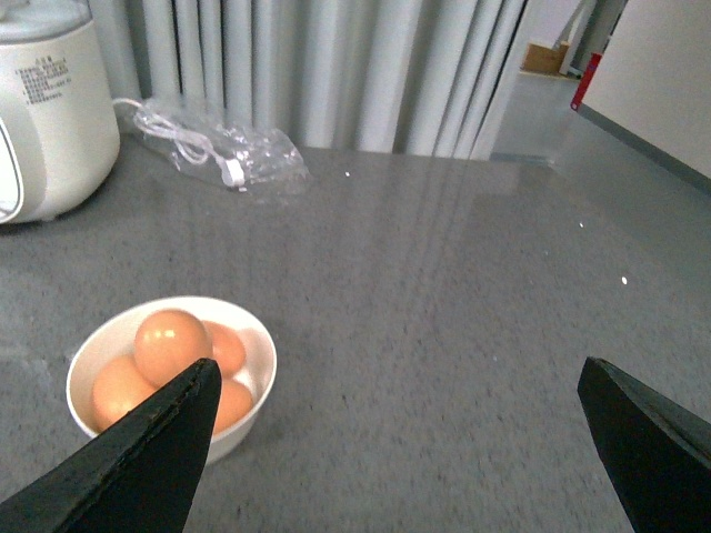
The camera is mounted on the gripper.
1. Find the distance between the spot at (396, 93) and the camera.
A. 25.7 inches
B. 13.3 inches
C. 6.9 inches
A
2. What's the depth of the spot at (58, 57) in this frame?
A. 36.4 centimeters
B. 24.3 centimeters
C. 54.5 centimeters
A
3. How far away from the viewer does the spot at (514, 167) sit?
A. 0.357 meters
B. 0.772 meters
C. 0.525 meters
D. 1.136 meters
B
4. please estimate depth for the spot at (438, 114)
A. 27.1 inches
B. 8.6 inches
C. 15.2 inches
A
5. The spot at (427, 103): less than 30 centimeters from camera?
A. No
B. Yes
A
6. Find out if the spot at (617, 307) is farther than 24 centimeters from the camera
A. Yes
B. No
A
